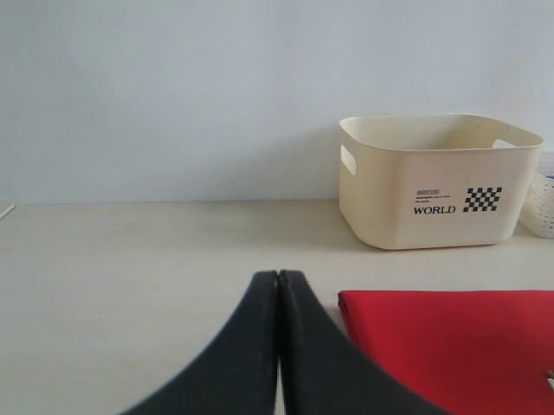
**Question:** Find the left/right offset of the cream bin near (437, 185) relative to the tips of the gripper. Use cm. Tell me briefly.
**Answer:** 19.5 cm right.

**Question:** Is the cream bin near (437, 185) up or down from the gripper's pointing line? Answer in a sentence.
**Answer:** The gripper should go down.

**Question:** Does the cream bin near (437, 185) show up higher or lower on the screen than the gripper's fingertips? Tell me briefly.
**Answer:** The cream bin near (437, 185) is higher in the 2D image.

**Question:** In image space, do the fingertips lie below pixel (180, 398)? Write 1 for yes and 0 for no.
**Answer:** 0.

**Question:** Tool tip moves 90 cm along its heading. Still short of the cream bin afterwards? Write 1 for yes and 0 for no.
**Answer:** 0

